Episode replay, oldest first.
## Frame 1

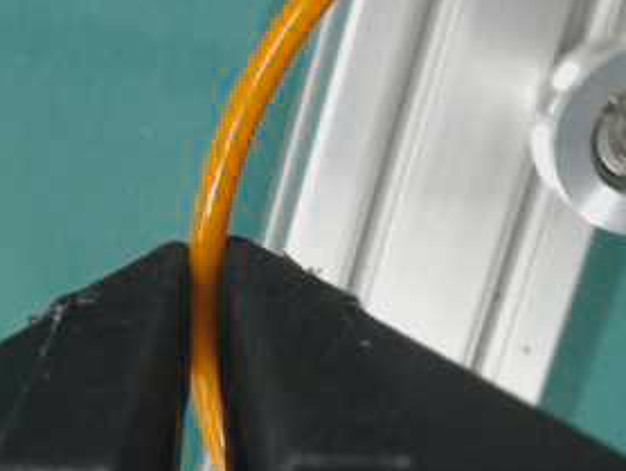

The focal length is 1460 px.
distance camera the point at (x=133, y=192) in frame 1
Estimated at 30 cm.
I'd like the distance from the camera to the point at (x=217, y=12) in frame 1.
Around 29 cm.
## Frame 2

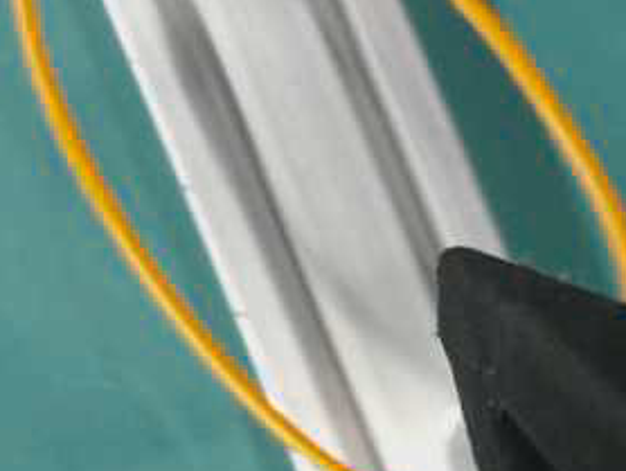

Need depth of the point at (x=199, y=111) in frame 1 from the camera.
It's 30 cm away.
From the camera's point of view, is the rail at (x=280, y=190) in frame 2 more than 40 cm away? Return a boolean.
false
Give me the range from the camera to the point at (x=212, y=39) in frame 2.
Estimated at 31 cm.
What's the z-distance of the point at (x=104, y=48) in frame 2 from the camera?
Around 34 cm.
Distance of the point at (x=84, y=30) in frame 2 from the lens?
34 cm.
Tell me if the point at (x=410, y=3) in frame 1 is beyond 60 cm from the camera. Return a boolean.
false
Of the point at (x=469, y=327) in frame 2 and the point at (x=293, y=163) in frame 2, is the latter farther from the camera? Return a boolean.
true
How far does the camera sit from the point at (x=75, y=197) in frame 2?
Estimated at 34 cm.
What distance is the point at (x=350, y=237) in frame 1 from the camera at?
Approximately 28 cm.
